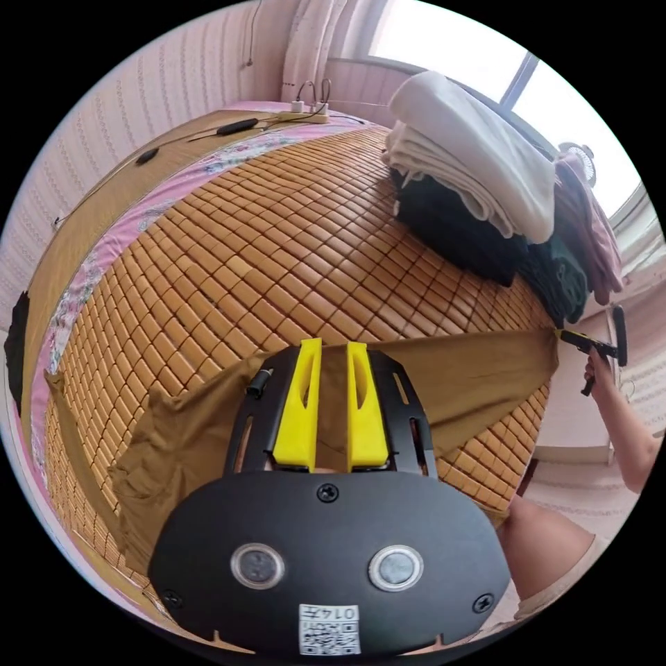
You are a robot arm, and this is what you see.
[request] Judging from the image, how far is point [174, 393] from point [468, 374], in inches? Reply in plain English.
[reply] Estimated: 19.2 inches.
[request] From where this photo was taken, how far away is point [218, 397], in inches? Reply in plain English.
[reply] Depth: 9.2 inches.
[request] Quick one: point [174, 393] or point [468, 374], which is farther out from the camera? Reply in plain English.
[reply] Point [468, 374], it's more distant.
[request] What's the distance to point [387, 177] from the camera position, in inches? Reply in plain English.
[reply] Roughly 17.6 inches.
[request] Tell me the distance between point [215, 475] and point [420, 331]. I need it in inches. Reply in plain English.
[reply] That's roughly 15.6 inches.
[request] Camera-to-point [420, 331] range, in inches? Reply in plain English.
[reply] Point [420, 331] sits about 12.4 inches away.
